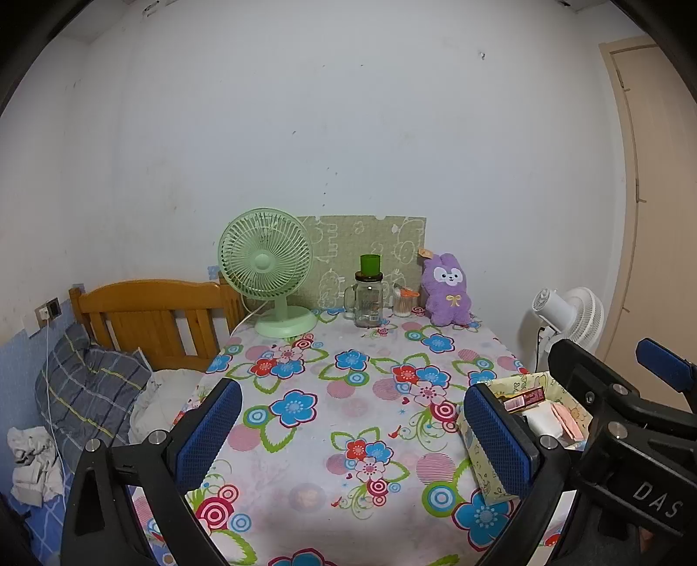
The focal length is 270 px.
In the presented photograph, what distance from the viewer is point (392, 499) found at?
27.0 cm

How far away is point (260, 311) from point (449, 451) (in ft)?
2.250

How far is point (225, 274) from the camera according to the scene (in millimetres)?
575

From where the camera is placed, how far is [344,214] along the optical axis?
29.36 inches

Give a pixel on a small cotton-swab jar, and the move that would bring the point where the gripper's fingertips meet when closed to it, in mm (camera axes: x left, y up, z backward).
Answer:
[404, 301], offset (-150, 45, -623)

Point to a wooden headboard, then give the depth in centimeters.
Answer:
[153,318], 79.2 centimeters

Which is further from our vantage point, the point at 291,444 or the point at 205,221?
the point at 205,221

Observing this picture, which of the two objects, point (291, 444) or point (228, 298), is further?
point (228, 298)

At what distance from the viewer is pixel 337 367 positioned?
0.552 meters

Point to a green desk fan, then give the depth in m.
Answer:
[266, 270], 0.557 m

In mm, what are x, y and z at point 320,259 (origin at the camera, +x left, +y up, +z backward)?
(92, 135, -790)

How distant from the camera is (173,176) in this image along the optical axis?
65.1 cm

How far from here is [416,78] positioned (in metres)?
0.576

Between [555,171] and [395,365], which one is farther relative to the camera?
[555,171]

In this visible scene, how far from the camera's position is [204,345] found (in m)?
0.842

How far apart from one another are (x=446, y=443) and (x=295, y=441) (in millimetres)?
228

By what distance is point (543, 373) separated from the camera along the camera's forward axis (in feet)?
1.095

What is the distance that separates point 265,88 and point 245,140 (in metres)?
0.182

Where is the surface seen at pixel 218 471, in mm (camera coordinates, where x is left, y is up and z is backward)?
(189, -238, -293)

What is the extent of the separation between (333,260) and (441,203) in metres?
0.372

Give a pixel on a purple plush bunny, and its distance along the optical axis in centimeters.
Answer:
(449, 292), 70.9 centimeters
